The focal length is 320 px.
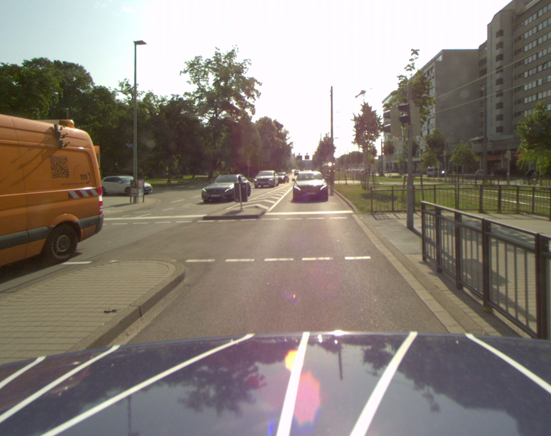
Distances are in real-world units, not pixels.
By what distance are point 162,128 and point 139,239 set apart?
1315 inches

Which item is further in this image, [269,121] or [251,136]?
[269,121]

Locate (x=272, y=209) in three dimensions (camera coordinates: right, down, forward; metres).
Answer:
(-0.05, -0.43, 13.83)

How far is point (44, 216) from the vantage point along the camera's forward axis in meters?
5.84

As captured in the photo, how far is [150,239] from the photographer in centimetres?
863

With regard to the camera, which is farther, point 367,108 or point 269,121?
point 269,121

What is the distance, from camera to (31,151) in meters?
5.63

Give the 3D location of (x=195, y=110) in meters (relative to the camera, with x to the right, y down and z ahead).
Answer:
(-11.80, -16.12, 47.18)

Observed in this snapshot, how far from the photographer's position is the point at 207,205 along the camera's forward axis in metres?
16.9

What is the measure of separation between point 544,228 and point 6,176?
1154 cm

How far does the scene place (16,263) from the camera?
213 inches

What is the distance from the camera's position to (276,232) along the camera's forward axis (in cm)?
870

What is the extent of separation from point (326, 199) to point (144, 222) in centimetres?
883

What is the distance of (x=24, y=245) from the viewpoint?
5.55 m

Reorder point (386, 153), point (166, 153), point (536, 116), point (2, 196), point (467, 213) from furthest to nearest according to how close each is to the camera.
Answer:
1. point (386, 153)
2. point (166, 153)
3. point (536, 116)
4. point (467, 213)
5. point (2, 196)

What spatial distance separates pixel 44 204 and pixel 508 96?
282ft

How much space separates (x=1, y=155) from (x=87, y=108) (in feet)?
223

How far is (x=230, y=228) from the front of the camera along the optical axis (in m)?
9.73

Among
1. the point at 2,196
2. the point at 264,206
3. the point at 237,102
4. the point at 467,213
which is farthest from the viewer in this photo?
the point at 237,102

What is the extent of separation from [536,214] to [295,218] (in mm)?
8856

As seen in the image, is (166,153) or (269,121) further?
(269,121)

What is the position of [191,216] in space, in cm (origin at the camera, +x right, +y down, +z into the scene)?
(-312, -11, 1264)

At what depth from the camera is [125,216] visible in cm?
1391
